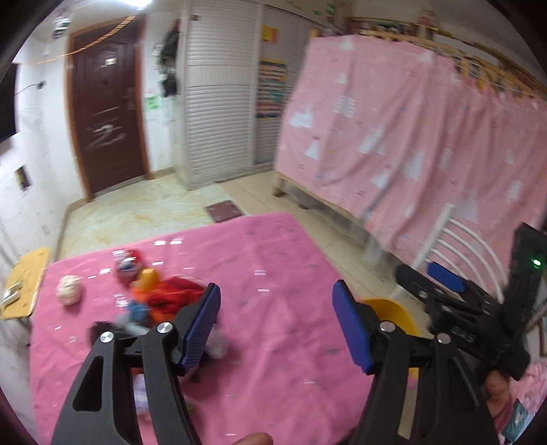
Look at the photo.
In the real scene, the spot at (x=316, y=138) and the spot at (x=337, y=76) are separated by 51.9 cm, point to point.
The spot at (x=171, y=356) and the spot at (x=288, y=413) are 19.3 cm apart.
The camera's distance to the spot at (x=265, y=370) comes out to 20.9 cm.
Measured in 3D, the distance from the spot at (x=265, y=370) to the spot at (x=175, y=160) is 233.3 cm.
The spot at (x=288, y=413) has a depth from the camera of 16.8 cm.
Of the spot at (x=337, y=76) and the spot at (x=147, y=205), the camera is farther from the spot at (x=147, y=205).
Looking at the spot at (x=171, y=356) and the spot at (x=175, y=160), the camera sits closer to the spot at (x=171, y=356).
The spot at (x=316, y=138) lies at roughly 141.9 cm from the camera.
